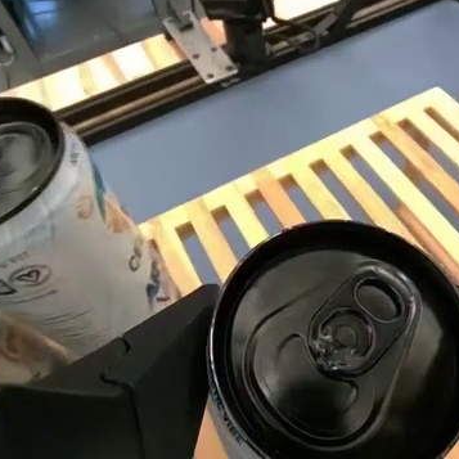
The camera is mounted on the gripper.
A helper must lay a rope straight from the camera to one object. Which requires the longest rope, the black-topped can @ (342,350) or the white can @ (27,189)?
Answer:
The white can
Looking at a transparency of this image from the side where it reads correctly, is the white can @ (27,189) to the left or right?
Answer:
Left
Assuming the black-topped can @ (342,350) and the white can @ (27,189) were identical in real size, which would cover more pixels, the black-topped can @ (342,350) or the white can @ (27,189)?
Answer:
The black-topped can
Asked to hand over the left-hand one of the two as seen in the picture, which would you give, the black-topped can @ (342,350) or the white can @ (27,189)?
Answer:
The white can
